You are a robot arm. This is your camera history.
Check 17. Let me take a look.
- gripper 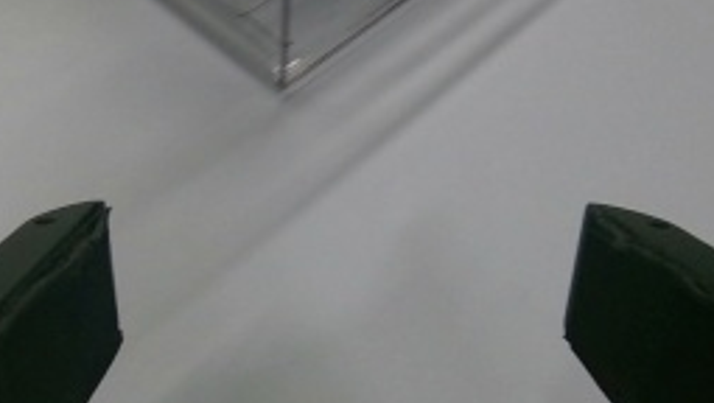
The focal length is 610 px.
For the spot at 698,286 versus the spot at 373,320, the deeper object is the spot at 373,320.
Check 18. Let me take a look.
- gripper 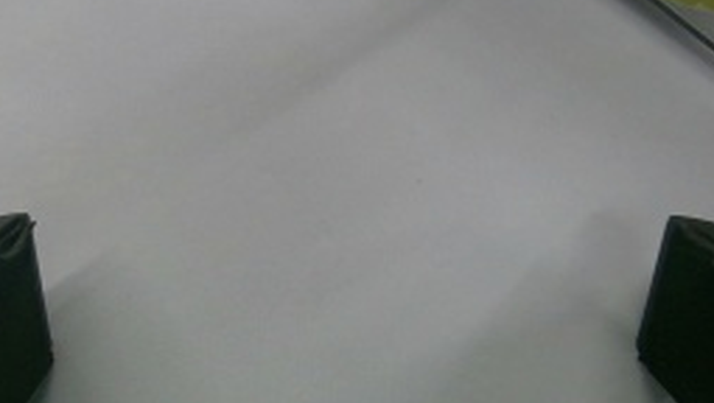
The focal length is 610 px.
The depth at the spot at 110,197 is 10.1 centimetres.
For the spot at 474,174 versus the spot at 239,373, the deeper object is the spot at 474,174.
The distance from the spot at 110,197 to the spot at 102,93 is 2.2 centimetres.
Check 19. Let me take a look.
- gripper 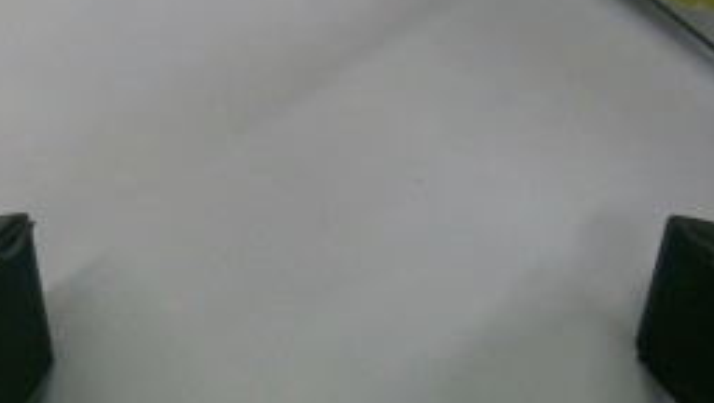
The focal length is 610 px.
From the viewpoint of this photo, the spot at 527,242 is 10.4 centimetres away.
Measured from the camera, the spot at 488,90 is 11.9 centimetres away.
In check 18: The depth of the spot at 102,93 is 11.1 centimetres.
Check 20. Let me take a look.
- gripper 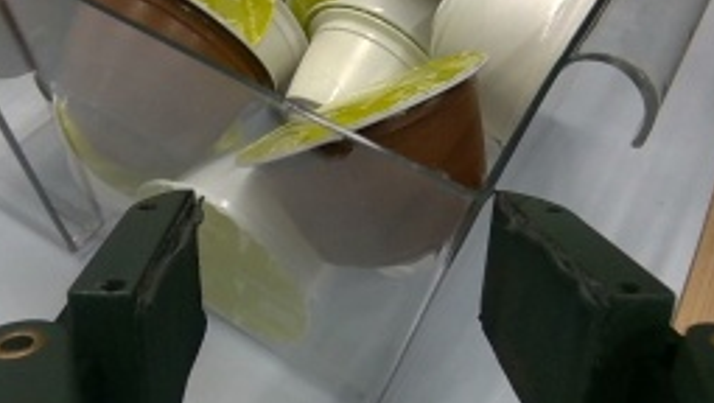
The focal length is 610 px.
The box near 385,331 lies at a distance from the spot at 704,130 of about 17.7 centimetres.
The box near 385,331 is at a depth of 12.5 centimetres.
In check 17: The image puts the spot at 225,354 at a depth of 13.2 centimetres.
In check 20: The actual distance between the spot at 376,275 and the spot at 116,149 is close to 6.9 centimetres.
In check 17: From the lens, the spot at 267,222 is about 15.3 centimetres away.
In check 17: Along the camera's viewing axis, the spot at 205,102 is 17.2 centimetres out.
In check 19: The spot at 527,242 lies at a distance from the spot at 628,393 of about 2.8 centimetres.
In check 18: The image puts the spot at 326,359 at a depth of 9.2 centimetres.
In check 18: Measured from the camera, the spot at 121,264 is 9.6 centimetres away.
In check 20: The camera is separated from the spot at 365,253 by 10.8 centimetres.
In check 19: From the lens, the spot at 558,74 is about 12.2 centimetres away.
